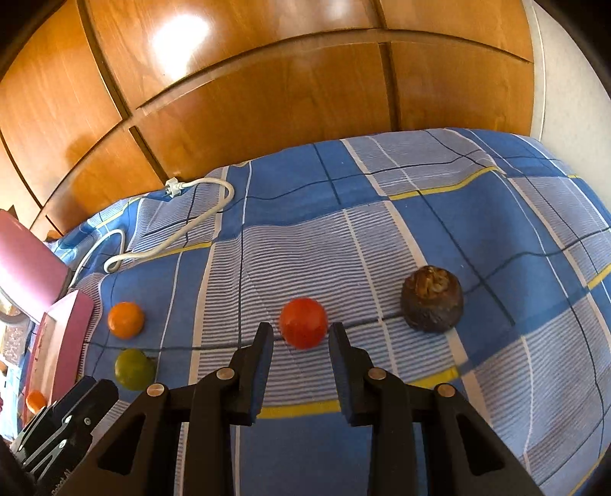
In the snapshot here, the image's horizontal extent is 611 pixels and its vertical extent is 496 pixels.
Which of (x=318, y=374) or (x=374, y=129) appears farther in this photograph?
(x=374, y=129)

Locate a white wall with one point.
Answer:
(565,95)

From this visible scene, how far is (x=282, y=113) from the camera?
0.283 m

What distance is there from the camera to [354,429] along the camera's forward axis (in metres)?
0.099

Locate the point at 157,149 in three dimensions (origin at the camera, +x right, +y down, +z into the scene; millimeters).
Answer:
(-228, -186, 293)

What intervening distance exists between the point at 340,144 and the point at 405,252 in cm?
19.3

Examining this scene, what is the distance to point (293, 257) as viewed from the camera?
184 mm

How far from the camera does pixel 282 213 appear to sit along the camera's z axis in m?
0.219

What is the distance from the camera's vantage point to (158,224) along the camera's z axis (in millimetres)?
272

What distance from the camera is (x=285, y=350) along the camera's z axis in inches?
5.48

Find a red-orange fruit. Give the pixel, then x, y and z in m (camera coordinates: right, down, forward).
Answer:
(304, 322), at (0.002, 0.032, 0.126)

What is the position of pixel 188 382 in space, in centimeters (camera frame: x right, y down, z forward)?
(-7.9, 8.3, 13.8)

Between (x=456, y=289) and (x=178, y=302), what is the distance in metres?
0.211

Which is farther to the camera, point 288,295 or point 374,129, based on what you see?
point 374,129

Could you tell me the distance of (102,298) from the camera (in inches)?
8.36

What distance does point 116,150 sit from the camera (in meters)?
0.271

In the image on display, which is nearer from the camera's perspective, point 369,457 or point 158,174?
point 369,457

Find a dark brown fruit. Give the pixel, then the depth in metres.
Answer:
(432,304), 0.113 metres

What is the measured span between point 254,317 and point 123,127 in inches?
14.68

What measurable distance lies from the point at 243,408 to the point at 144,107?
15.65 inches
